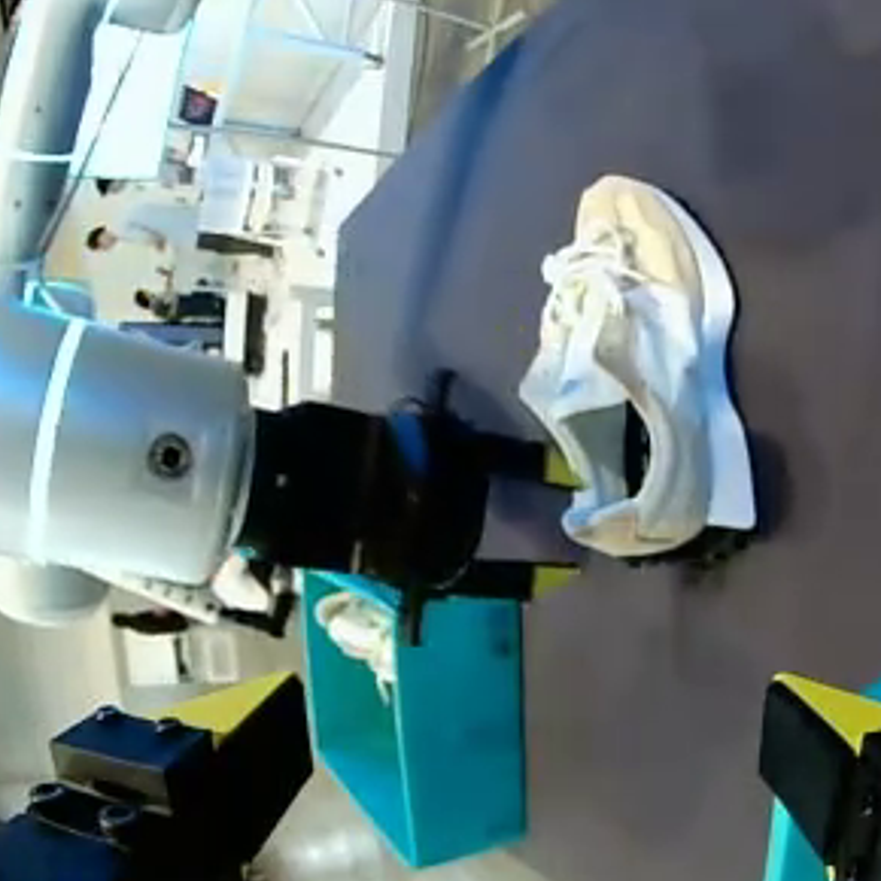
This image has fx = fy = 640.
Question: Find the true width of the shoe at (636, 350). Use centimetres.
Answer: 13.8 centimetres

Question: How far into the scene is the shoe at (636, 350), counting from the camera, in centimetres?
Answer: 39.0 centimetres

